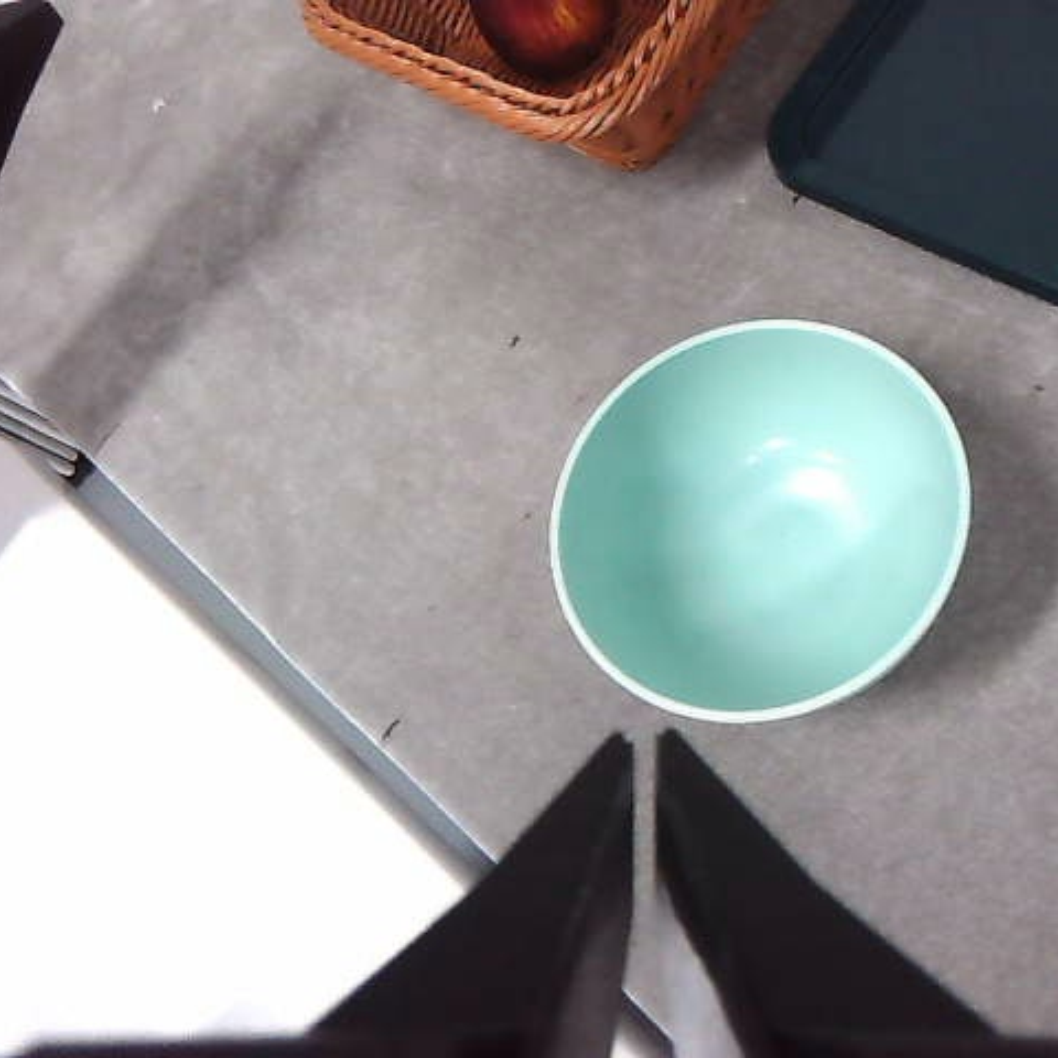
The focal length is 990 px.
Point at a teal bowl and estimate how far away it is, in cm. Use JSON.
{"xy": [761, 527], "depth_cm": 33.2}
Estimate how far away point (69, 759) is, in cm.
40.3
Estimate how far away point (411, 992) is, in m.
0.071
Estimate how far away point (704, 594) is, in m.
0.328
